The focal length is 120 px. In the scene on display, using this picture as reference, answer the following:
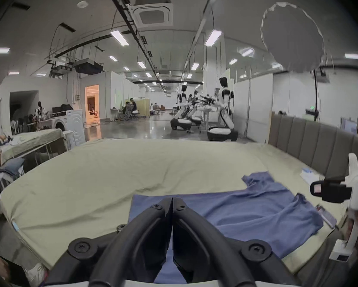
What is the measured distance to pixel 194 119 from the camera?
17.219 ft

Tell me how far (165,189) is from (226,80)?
2.877 m

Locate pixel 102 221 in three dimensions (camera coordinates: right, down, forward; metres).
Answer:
(-0.218, 0.225, 0.258)

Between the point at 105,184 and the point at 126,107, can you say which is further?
the point at 126,107

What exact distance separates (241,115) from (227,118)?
140.7cm

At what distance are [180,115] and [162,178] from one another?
397.1cm

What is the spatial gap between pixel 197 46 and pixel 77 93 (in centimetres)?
788.8

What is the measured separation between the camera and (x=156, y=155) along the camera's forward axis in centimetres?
78.8

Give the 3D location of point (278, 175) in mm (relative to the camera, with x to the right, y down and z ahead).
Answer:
(567, 177, 530)

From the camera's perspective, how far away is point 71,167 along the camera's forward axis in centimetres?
51.8

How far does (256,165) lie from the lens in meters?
0.667

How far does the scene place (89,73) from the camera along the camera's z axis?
5258 millimetres

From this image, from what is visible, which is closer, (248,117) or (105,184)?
(105,184)

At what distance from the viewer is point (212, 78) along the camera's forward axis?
5.712 metres

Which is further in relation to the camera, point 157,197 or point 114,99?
point 114,99

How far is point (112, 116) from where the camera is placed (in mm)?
6657

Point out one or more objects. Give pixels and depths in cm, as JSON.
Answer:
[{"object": "shirt", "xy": [246, 215], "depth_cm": 30.3}]

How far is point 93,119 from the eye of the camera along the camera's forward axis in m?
6.755
